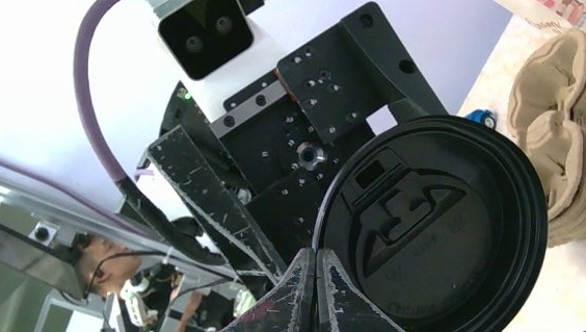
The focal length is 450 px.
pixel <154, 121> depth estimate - 0.799 m.
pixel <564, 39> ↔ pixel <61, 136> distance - 0.770 m.
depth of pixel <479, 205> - 0.170 m.
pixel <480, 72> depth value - 0.829 m.
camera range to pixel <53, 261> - 0.880 m.
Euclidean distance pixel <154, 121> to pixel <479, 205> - 0.707 m.
